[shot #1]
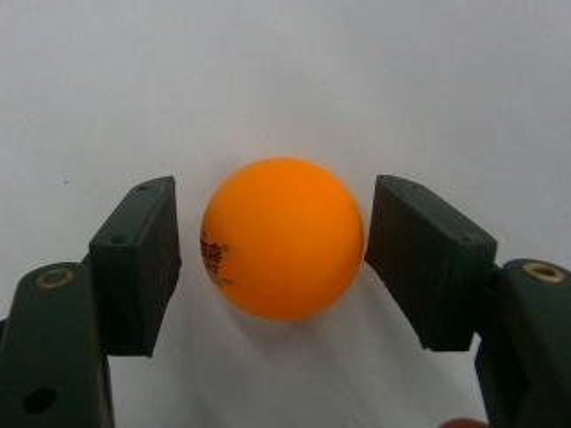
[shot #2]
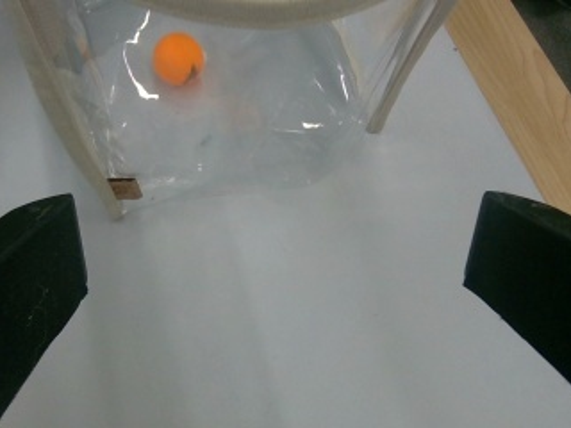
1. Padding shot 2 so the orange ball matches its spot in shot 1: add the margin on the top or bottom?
top
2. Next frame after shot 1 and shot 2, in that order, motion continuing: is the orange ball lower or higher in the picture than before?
higher
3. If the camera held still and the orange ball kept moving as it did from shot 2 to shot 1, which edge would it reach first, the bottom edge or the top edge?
the bottom edge
